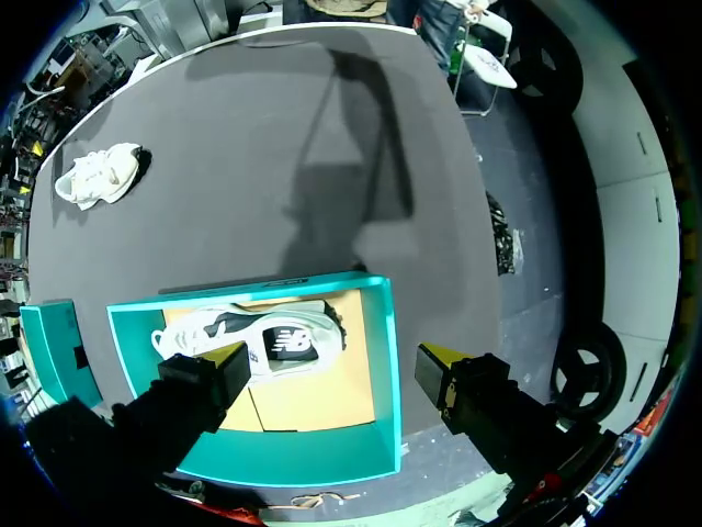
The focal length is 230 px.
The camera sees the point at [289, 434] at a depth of 33 centimetres.
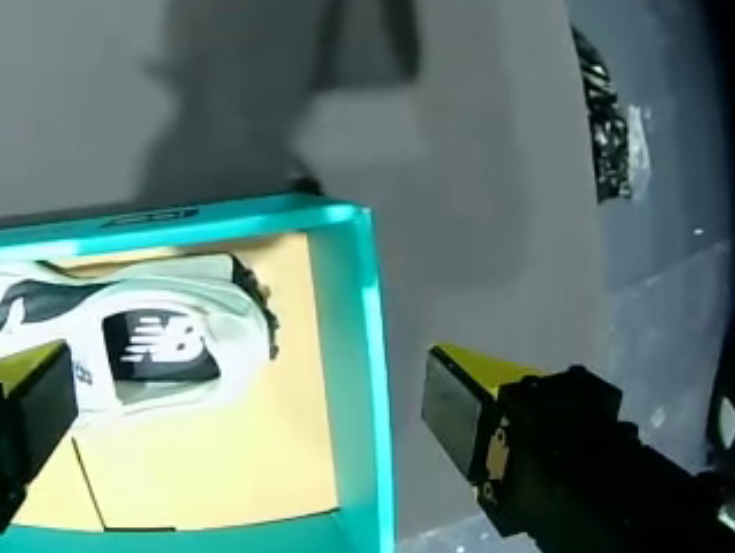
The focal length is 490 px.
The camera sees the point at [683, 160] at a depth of 151 centimetres.
